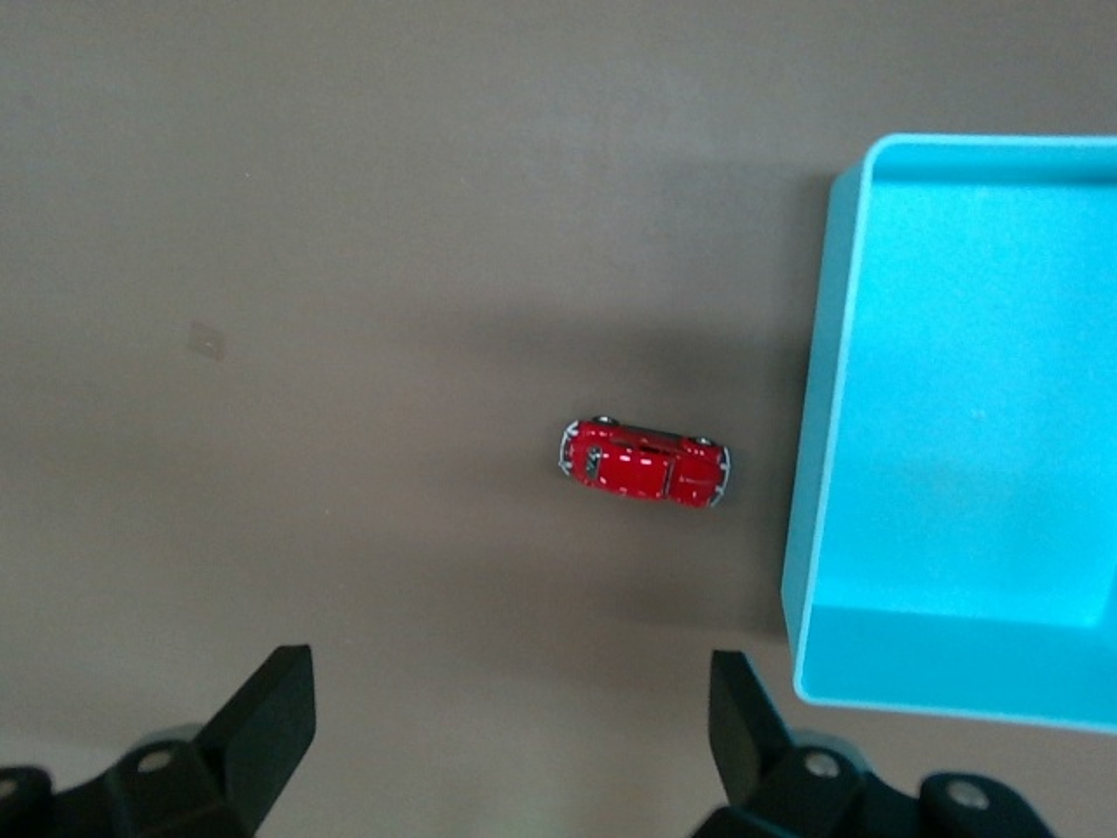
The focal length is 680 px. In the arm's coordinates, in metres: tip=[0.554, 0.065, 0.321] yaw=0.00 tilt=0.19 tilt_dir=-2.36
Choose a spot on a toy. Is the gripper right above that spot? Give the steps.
Toy: at (643, 465)
Going straight down, the gripper lands at: (603, 395)
Gap right in the picture ≈ 0.028 m
Gap up in the picture ≈ -0.039 m
Picture right, in the arm's axes = (cos(yaw), sin(yaw)) = (cos(0.00), sin(0.00)) = (1.000, 0.000)
Picture up, in the arm's axes = (-sin(yaw), cos(yaw)) = (0.000, 1.000)
Move = gap right × picture right + gap up × picture up = 0.028 × (1.000, 0.000) + (-0.039) × (0.000, 1.000) = (0.028, -0.039) m
Target = tip + move = (0.554, 0.065) + (0.028, -0.039) = (0.582, 0.026) m
Length of the move = √(0.028² + (-0.039)²) = 0.048 m
Lined up (within 0.02 m)? 0.048 ≥ 0.02, so no
